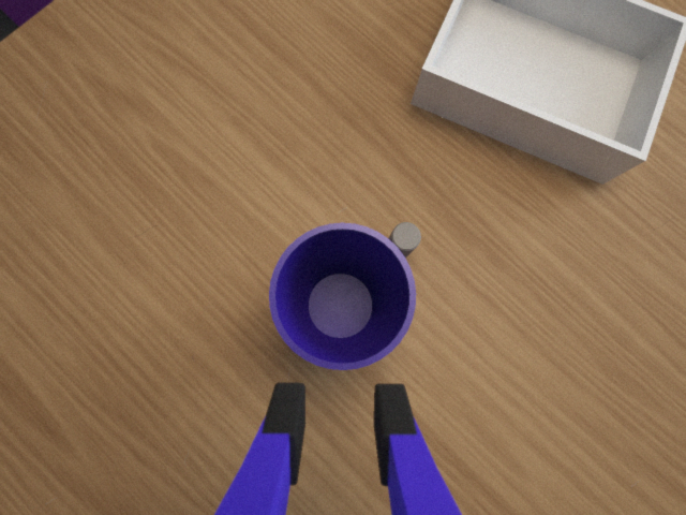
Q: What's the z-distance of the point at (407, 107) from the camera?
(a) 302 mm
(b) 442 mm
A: a
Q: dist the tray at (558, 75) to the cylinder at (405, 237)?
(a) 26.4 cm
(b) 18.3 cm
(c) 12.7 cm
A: b
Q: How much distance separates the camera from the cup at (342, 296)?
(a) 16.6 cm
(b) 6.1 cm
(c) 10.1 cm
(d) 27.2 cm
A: d
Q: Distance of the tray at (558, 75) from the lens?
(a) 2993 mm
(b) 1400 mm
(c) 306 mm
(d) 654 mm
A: c
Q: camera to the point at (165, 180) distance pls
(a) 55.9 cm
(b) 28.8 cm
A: b
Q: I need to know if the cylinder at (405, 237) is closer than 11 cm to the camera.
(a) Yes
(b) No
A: b
